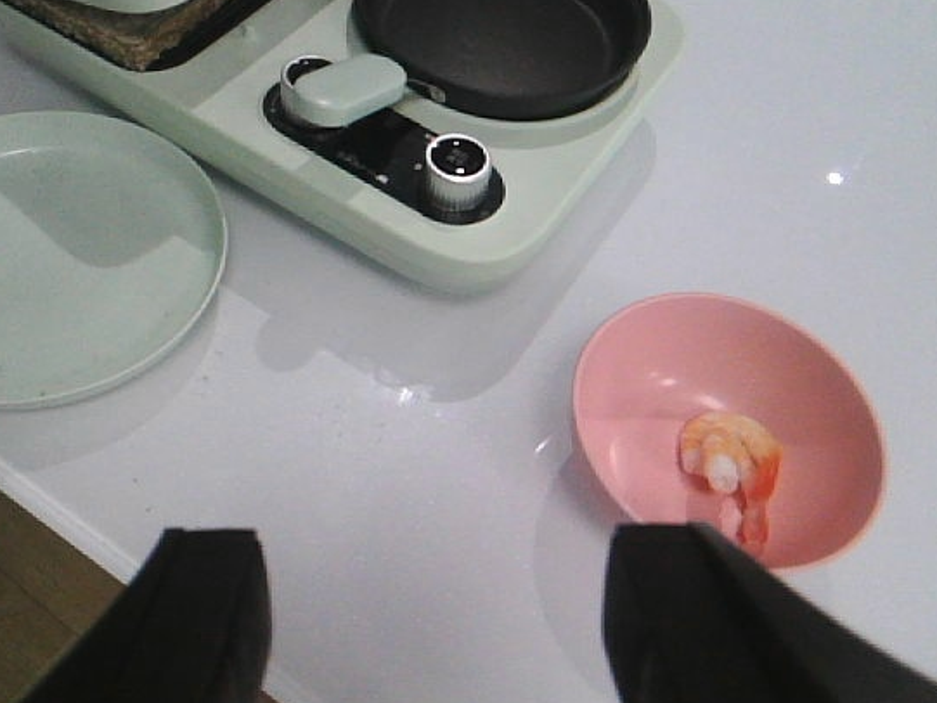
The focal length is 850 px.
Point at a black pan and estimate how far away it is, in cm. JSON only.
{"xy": [516, 40], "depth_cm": 48.4}
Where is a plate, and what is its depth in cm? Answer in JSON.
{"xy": [47, 245], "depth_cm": 43.9}
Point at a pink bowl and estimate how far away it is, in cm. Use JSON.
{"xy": [674, 357], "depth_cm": 40.8}
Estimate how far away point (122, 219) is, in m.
0.451
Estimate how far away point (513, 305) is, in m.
0.456
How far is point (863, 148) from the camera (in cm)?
55.1
